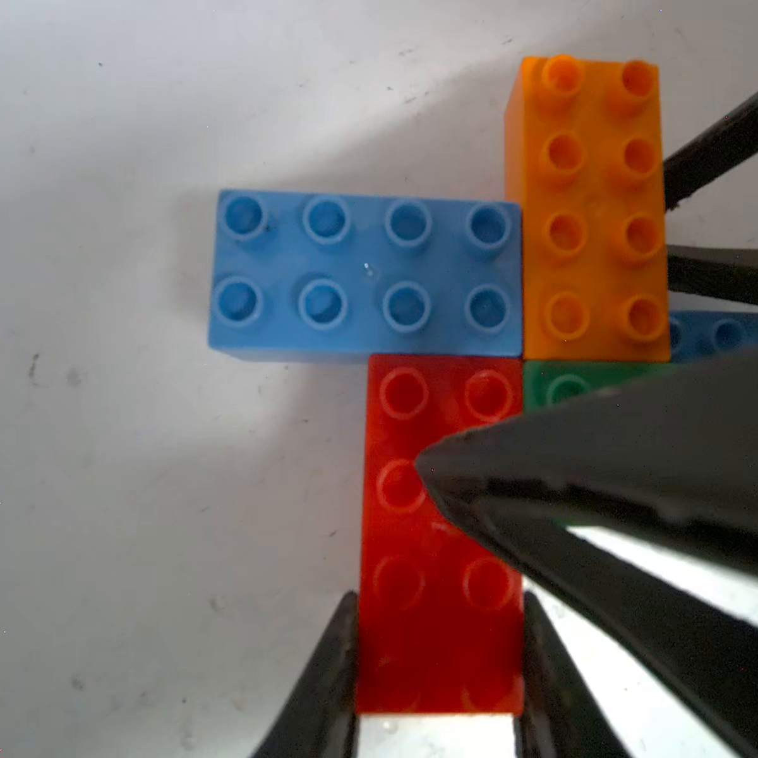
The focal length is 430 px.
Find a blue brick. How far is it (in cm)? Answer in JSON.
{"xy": [365, 276], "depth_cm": 8.6}
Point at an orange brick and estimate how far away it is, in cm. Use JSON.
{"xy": [595, 210], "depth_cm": 9.0}
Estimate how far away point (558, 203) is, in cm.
9.0
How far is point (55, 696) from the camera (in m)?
0.11
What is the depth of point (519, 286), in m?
0.09
